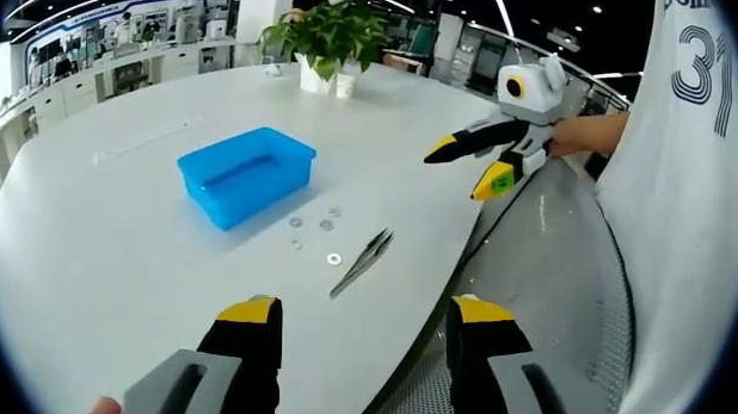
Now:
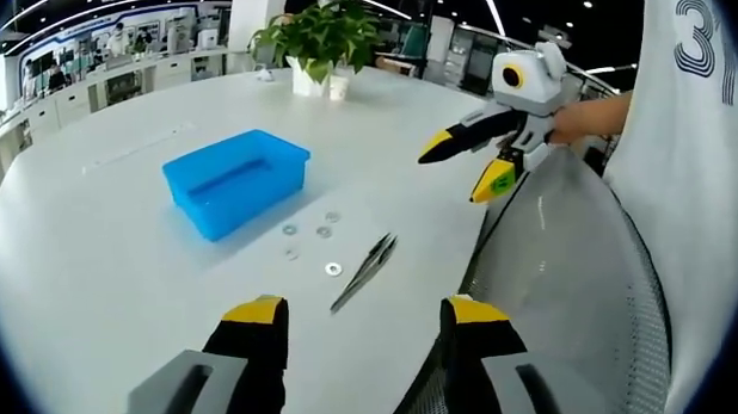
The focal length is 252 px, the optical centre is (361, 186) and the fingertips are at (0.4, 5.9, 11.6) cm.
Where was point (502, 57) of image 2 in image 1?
[506, 69]
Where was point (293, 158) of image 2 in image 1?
[299, 155]
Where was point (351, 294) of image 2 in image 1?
[349, 282]
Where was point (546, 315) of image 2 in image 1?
[529, 311]
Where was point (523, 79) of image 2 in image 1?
[525, 90]
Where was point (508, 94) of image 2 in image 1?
[511, 104]
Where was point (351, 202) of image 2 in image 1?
[354, 198]
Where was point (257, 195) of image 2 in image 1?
[266, 189]
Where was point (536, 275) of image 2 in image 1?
[524, 273]
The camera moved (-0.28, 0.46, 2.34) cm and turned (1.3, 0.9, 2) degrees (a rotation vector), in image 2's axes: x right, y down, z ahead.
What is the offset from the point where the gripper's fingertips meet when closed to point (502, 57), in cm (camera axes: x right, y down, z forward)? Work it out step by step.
Same point in image 1: (506, 69)
Lens distortion: too large to triangulate
Depth by eye ≈ 21.2 cm
Right of the camera ≈ 14.9 cm
Down from the camera ≈ -13.7 cm
Offset = (right, down, depth) − fingertips = (14.9, -13.7, 21.2) − (0.4, 5.9, 11.6) = (14.5, -19.6, 9.6) cm
Between the fingers? no
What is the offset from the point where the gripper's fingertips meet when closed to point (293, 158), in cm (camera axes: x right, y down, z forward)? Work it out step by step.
Same point in image 1: (299, 155)
Lens distortion: small
Without the rotation = (299, 155) rotated by (-1.3, -0.9, -2) degrees = (294, 163)
Parallax in y = 163 − 158 = 5 px, too small to triangulate
Depth by eye ≈ 33.6 cm
Right of the camera ≈ -9.4 cm
Down from the camera ≈ -4.0 cm
Offset = (right, down, depth) − fingertips = (-9.4, -4.0, 33.6) − (0.4, 5.9, 11.6) = (-9.8, -9.9, 22.0) cm
Between the fingers? no
